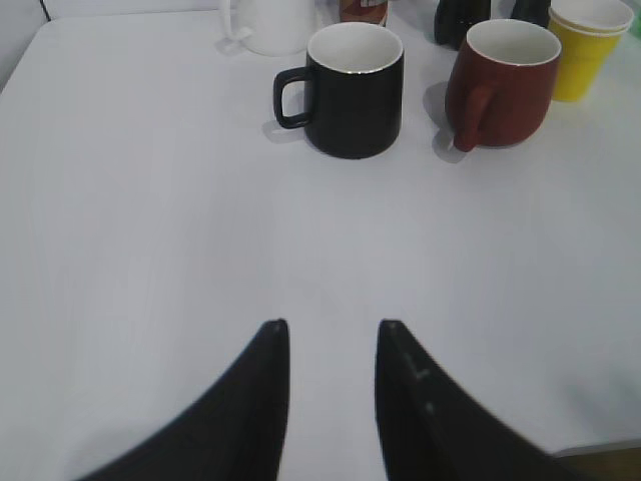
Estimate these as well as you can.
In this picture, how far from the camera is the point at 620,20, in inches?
18.1
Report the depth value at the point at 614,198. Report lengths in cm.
40.0
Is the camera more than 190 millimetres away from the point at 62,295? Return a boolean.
true
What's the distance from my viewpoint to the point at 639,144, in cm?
44.7
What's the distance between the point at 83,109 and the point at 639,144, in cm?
52.6
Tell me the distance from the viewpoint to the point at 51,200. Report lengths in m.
0.407
